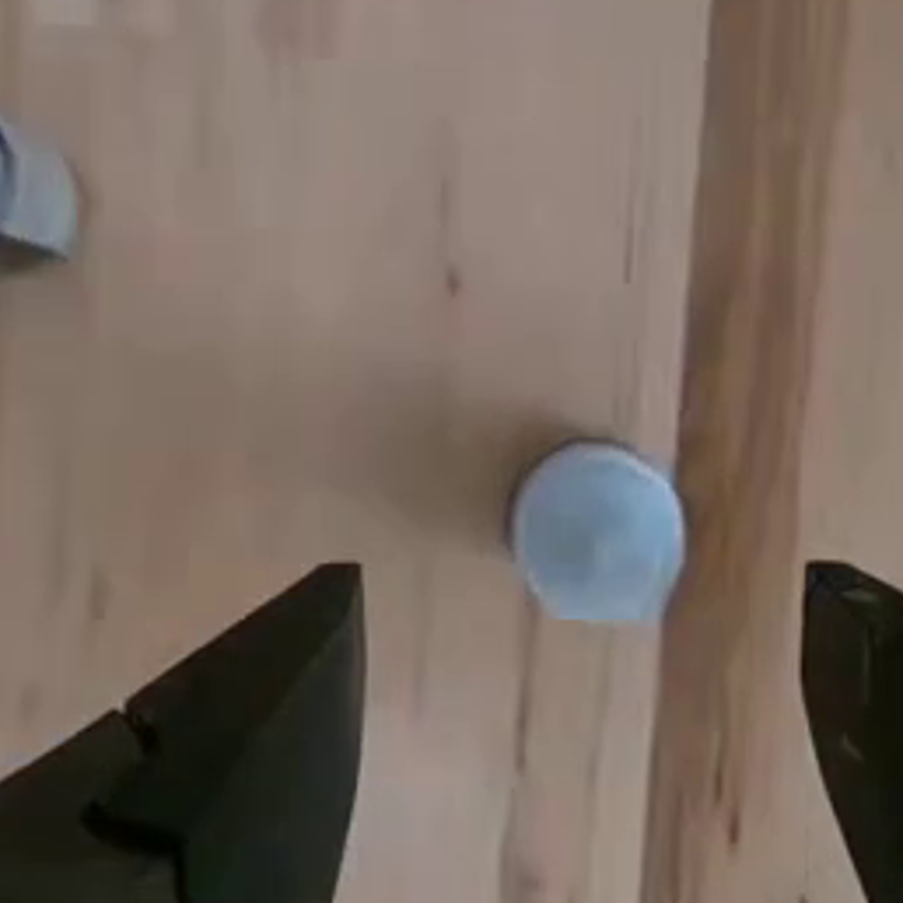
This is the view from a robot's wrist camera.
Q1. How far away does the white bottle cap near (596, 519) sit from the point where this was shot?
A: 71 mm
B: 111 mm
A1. B

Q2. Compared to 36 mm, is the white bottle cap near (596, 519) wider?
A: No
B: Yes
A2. A

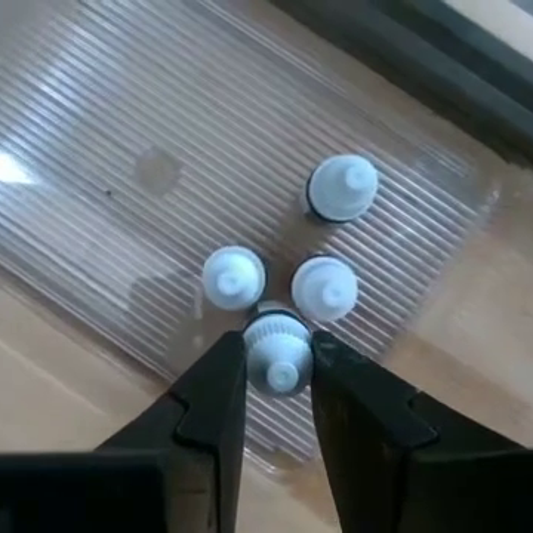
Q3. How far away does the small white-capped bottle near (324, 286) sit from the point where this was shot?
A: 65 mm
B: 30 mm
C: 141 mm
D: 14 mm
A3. C

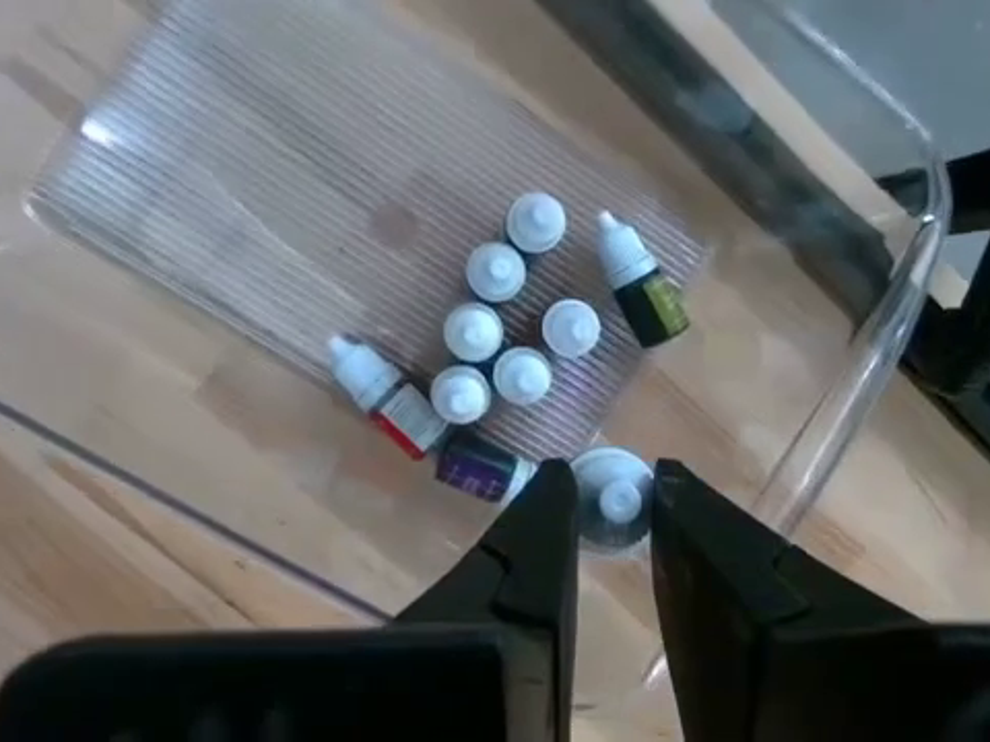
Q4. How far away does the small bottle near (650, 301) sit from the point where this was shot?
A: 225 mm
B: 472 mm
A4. A

